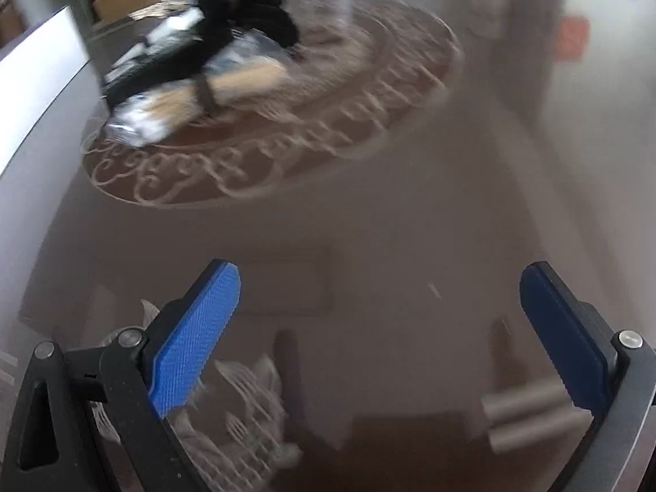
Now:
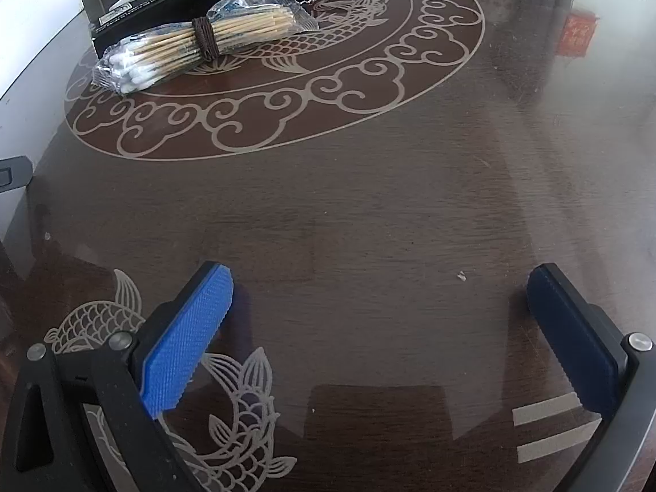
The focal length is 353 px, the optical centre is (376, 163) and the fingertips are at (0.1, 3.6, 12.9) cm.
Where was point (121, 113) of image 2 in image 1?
[135, 164]
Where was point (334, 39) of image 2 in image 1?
[322, 86]
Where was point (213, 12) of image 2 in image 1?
[209, 68]
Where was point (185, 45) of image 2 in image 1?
[187, 101]
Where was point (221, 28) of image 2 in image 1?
[218, 83]
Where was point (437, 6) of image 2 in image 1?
[417, 44]
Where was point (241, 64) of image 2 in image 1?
[238, 115]
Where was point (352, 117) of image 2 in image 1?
[341, 160]
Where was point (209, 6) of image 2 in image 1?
[205, 61]
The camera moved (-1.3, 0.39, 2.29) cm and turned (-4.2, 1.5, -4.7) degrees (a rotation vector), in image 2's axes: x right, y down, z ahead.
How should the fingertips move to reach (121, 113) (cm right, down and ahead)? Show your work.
In image 1: (135, 164)
Lens distortion: too large to triangulate
Estimated depth ≈ 17.9 cm
Right of the camera ≈ -16.2 cm
Down from the camera ≈ -3.2 cm
From the fingertips = (right, down, depth) − fingertips = (-16.2, -3.2, 17.9) − (0.1, 3.6, 12.9) = (-16.3, -6.8, 5.0) cm
If I closed now, would that point be between the fingertips? no
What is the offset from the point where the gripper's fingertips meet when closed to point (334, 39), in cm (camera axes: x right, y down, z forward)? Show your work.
In image 1: (322, 86)
Lens distortion: small
With the camera's turn undone = (322, 86) rotated by (4.2, -1.5, 4.7) degrees = (319, 53)
Parallax in x = 319 − 334 = -15 px
Pixels from centre = 319 − 376 = -57 px
Depth = (focal length × move right − pixels from centre × move ahead) ÷ parallax = (353 × (-1.3) − (-57) × 2.29) ÷ (-15) = (-458.9 − (-130.53)) ÷ (-15) = -328.37 ÷ (-15) = 21.9 cm
Right of the camera ≈ -2.7 cm
Down from the camera ≈ -8.1 cm
From the fingertips = (right, down, depth) − fingertips = (-2.7, -8.1, 21.9) − (0.1, 3.6, 12.9) = (-2.8, -11.7, 9.0) cm
If I closed now, would that point be between the fingertips? no
